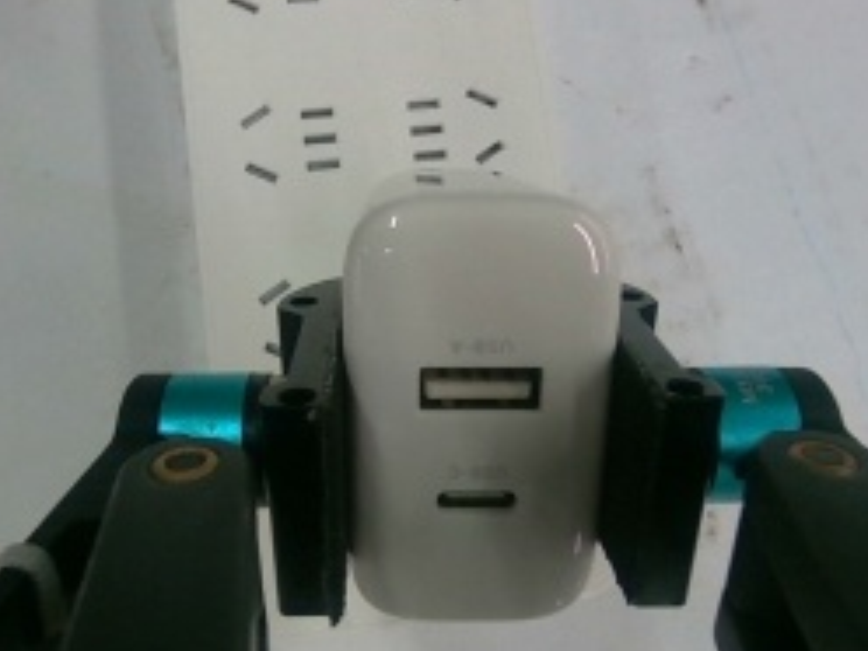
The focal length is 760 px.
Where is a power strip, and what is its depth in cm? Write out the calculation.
Pixel: (358, 68)
Endpoints: (194, 170), (550, 136)
Size in the image = √((550 - 194)² + (170 - 136)²) = 358 px
Real size ≈ 8.3 cm
Depth = focal length × real size / size in the image = 760 × 8.3 / 358 = 17.6 cm
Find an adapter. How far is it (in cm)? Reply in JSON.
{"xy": [477, 271], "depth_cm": 9.3}
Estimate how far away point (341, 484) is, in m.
0.093
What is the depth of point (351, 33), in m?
0.180
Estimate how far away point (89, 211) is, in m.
0.199
